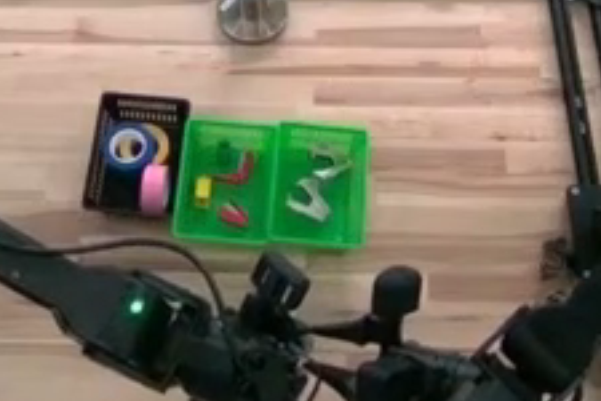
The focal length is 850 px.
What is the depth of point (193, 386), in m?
0.674
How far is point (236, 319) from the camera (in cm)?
77.7
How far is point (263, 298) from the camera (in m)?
0.780
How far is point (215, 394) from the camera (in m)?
0.657
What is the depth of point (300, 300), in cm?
76.5
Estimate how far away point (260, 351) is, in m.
0.669
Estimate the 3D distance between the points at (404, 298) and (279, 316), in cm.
12.0
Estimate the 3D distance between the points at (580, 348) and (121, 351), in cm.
37.8
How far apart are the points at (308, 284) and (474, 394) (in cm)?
16.5
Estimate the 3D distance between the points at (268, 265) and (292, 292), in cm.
3.5
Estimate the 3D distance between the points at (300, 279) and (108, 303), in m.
0.184
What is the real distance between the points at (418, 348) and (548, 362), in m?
0.124
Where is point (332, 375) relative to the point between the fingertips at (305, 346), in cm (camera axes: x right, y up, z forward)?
2.4, -2.3, -2.3
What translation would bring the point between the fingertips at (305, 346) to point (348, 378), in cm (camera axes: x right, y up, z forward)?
4.0, -2.6, -2.1
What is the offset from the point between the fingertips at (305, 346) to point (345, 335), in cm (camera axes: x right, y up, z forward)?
3.5, 2.1, -3.7
